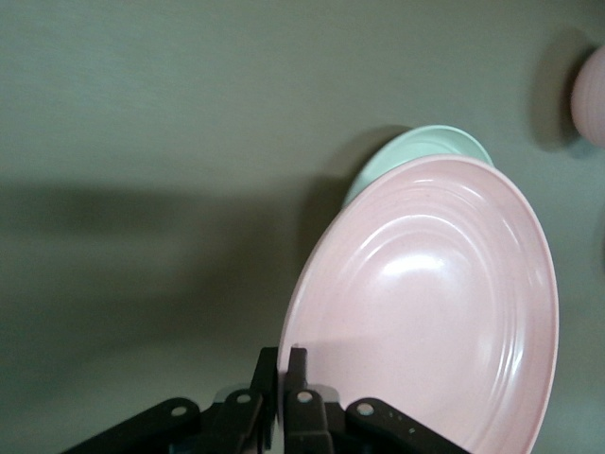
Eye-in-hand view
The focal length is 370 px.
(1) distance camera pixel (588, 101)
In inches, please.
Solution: Depth: 15.5 inches.
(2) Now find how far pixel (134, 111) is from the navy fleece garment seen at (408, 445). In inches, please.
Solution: There isn't a navy fleece garment in this view.
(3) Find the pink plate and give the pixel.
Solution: (440, 303)
